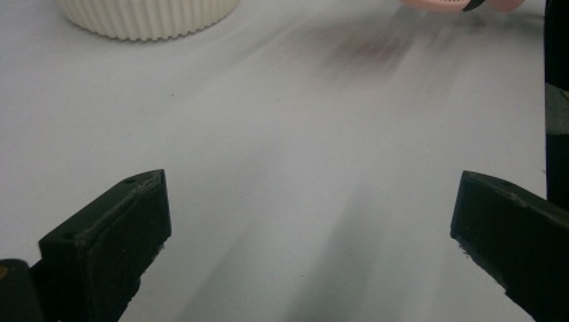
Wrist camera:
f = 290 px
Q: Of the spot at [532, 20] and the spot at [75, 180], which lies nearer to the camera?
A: Going with the spot at [75, 180].
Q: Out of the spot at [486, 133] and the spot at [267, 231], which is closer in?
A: Looks like the spot at [267, 231].
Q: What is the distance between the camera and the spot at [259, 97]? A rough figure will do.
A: It's about 19 centimeters away.
